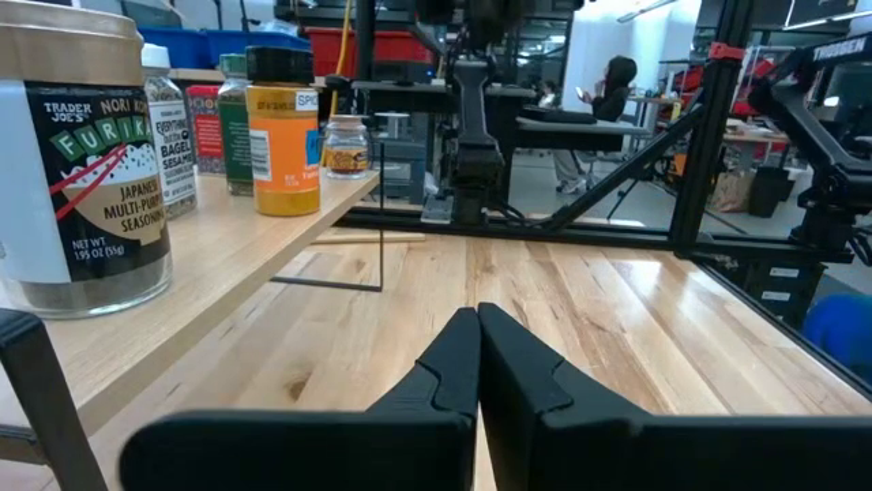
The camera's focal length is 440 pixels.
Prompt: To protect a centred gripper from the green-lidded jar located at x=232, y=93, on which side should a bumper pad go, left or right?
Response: left

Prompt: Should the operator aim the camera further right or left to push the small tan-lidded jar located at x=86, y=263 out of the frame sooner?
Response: right

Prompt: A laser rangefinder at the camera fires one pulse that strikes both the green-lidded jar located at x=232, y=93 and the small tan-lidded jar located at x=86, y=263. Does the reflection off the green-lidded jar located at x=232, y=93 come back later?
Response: yes

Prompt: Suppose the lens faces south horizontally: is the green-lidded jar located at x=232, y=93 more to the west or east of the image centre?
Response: east

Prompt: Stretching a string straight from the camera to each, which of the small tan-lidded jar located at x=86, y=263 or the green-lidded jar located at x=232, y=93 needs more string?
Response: the green-lidded jar

